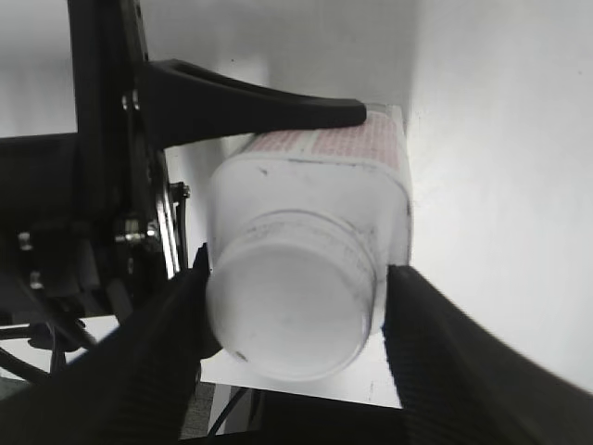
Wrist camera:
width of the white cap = 1.4 in
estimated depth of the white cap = 3.8 in
